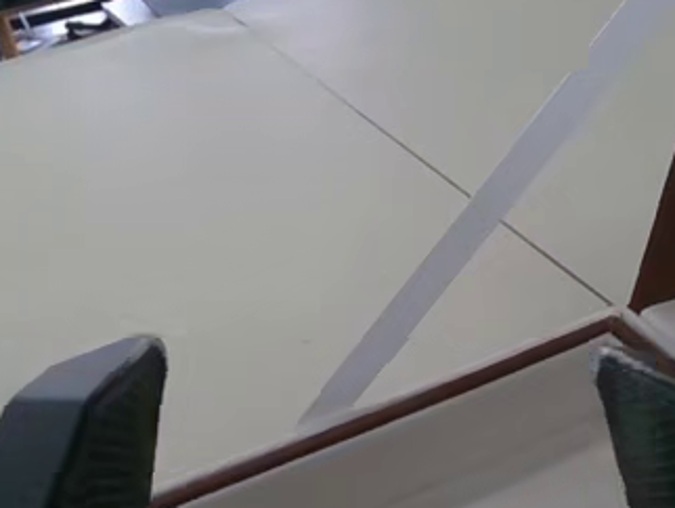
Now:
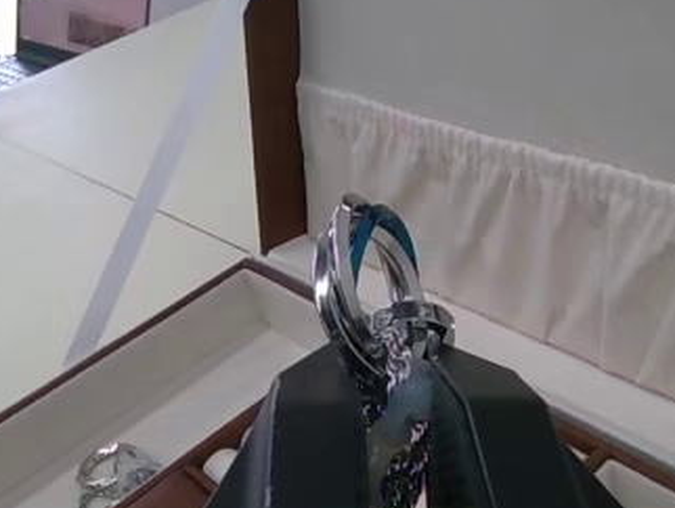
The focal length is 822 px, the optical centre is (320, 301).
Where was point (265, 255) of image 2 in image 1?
[637, 313]
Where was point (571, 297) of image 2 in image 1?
out of view
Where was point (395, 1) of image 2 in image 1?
out of view
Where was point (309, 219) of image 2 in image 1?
out of view
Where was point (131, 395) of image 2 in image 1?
[385, 497]
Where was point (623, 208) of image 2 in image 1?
out of view
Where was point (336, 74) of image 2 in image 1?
out of view
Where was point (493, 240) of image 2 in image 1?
out of view
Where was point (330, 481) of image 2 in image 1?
on the gripper
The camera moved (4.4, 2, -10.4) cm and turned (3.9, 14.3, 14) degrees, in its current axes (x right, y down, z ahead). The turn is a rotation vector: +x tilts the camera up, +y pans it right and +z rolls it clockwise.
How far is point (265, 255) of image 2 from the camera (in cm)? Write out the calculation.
Same point in image 1: (637, 313)
Lens distortion: small
With the camera's turn undone = (637, 313) rotated by (-3.9, -14.3, -14) degrees = (420, 318)
Disparity in x = 420 − 265 = 155 px
Pixels from centre = 420 − 320 = 100 px
Depth = (focal length × move right − pixels from centre × move ahead) / disparity = (822 × 4.4 − 100 × (-10.4)) / 155 = (3616.8 − (-1040)) / 155 = 4656.8 / 155 = 30.0 cm
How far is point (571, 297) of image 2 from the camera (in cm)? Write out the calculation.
Same point in image 1: out of view, so can't triangulate
Estimated depth ≈ 23.6 cm
